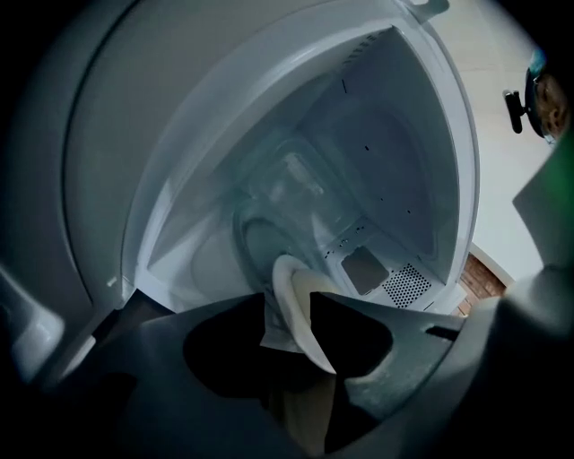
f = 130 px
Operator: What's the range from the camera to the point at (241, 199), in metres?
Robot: 0.235 metres
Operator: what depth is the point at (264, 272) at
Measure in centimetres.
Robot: 15.1 centimetres
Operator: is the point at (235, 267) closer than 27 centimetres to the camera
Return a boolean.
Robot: true
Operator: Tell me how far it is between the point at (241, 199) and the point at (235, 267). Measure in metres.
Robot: 0.147 metres
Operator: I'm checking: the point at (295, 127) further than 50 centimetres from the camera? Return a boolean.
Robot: false
